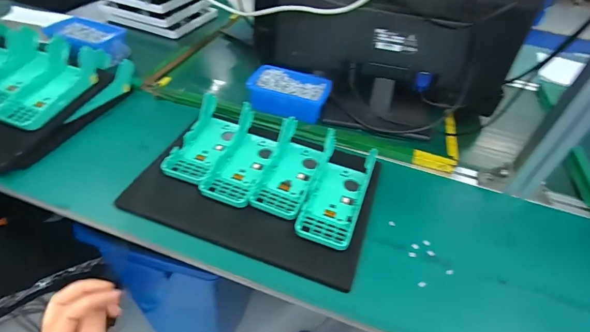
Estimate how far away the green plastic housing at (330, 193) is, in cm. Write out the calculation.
Edge pixels: (374, 148), (340, 250)
Real size ≈ 16.0 cm
Size in the image = √((374 - 340)² + (250 - 148)²) = 108 px
Focal length ≈ 330 px
Distance from the camera = focal length × real size / size in the image = 330 × 16.0 / 108 = 48.9 cm
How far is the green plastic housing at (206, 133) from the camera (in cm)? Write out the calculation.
Edge pixels: (245, 102), (194, 184)
Real size ≈ 15.8 cm
Size in the image = √((245 - 194)² + (184 - 102)²) = 97 px
Distance from the camera = focal length × real size / size in the image = 330 × 15.8 / 97 = 53.8 cm
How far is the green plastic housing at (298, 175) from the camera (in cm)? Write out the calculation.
Edge pixels: (328, 129), (289, 220)
Real size ≈ 15.2 cm
Size in the image = √((328 - 289)² + (220 - 129)²) = 99 px
Distance from the camera = focal length × real size / size in the image = 330 × 15.2 / 99 = 50.7 cm
